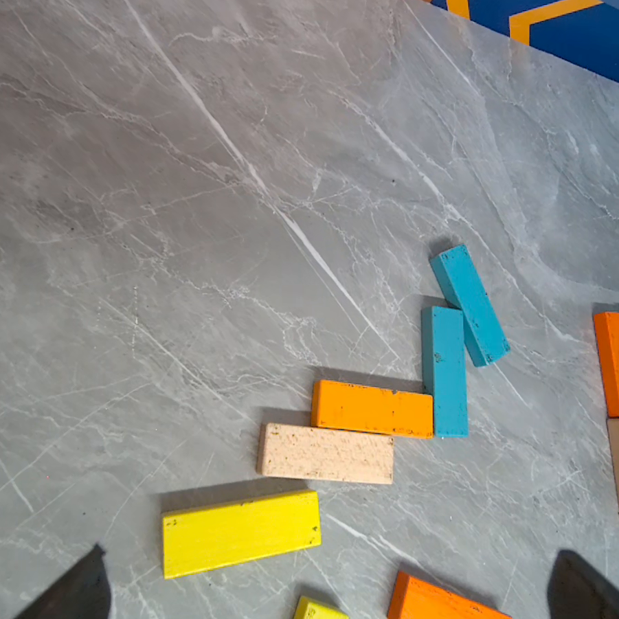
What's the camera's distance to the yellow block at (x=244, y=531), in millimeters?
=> About 257 mm.
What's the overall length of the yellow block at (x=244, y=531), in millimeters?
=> Roughly 86 mm.
